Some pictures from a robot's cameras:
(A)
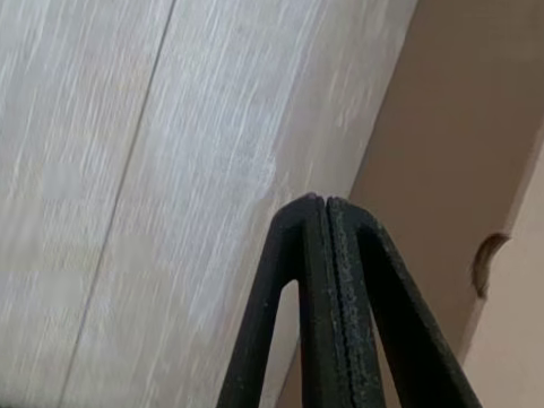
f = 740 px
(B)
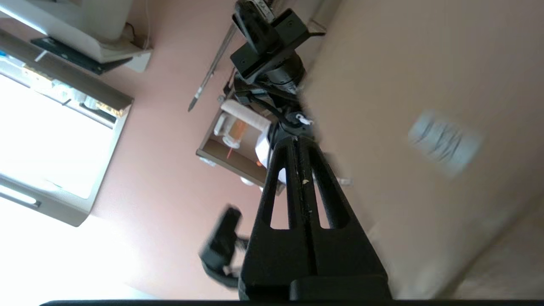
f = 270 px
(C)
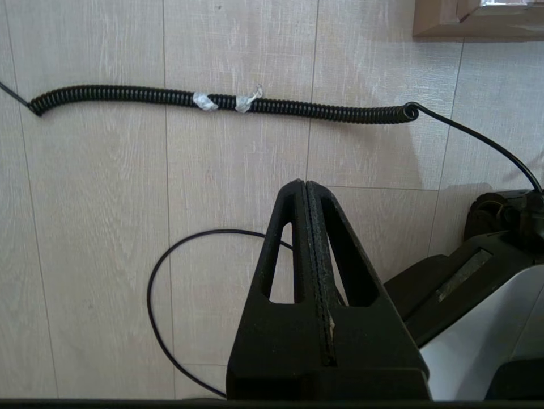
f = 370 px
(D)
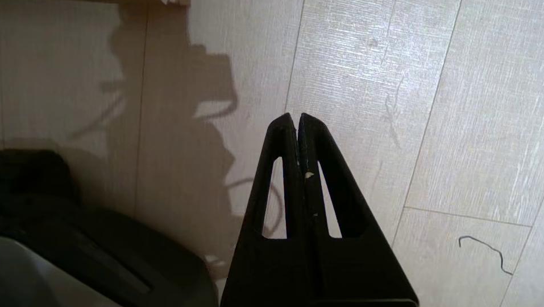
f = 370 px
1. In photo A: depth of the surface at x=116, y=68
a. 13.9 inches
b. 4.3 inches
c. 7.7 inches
a.
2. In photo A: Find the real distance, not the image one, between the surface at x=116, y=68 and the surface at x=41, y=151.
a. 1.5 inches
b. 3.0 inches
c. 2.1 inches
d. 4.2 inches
c.
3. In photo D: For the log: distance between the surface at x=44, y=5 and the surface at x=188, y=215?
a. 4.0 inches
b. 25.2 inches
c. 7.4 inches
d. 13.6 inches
d.
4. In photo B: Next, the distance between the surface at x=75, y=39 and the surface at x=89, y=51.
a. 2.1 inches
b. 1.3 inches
a.
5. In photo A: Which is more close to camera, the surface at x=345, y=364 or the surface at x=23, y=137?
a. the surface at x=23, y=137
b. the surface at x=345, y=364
b.
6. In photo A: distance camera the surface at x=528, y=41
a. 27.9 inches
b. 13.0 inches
b.
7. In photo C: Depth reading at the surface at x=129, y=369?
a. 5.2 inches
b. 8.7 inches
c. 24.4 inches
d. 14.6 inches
c.
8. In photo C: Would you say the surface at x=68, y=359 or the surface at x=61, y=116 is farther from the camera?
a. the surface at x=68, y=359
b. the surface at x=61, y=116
a.
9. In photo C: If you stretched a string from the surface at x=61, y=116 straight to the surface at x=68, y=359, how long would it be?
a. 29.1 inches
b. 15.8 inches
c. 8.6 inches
b.
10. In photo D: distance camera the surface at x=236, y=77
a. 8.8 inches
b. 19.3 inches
b.
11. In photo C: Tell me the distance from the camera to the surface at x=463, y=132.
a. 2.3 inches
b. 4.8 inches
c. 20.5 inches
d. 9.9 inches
c.
